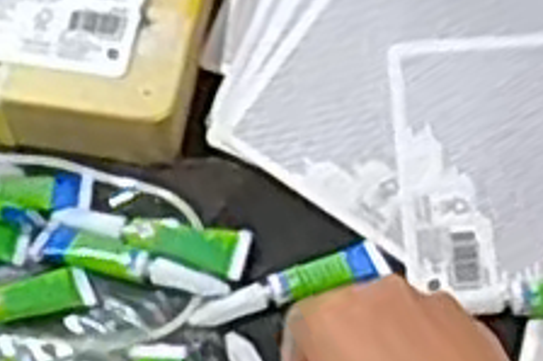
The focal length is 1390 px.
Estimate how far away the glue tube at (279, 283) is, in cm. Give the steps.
Edges: (192, 315), (383, 255)
Real size ≈ 8.1 cm
Apparent size = √((383 - 192)² + (315 - 255)²) = 200 px
Depth = focal length · real size / apparent size = 1390 · 8.1 / 200 = 56.3 cm
